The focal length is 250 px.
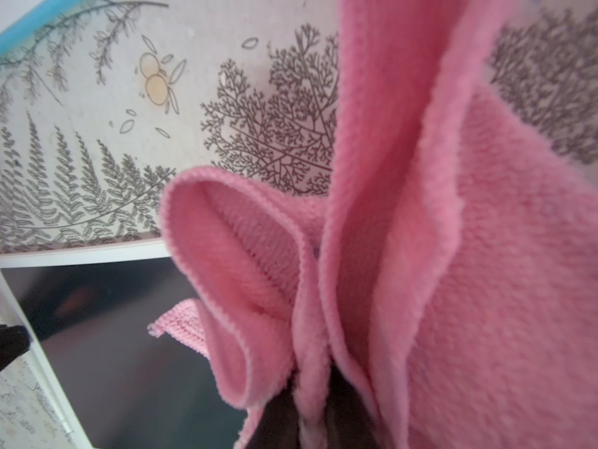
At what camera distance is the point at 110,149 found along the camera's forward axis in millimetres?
108

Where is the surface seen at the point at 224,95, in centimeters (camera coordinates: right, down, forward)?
(-2.6, -4.2, 8.8)

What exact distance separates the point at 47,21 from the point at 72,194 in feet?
0.206

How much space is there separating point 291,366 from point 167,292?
0.081m

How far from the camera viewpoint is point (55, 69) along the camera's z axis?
101 mm

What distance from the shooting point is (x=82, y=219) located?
0.125 metres

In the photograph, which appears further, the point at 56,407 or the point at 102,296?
the point at 56,407

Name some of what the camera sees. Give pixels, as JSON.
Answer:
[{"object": "pink cloth", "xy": [500, 272]}]

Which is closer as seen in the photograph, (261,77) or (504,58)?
(504,58)

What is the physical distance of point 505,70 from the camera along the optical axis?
63 millimetres

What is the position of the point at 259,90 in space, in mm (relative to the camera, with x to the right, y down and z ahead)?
(-13, -42, 85)

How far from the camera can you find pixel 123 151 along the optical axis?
0.350ft

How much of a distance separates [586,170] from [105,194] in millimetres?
176

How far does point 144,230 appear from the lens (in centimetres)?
12.0

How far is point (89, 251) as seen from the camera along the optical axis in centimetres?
13.0

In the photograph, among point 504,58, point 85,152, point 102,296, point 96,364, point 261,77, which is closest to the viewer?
point 504,58

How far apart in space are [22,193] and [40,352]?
11.8 cm

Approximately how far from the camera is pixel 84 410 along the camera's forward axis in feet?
0.600
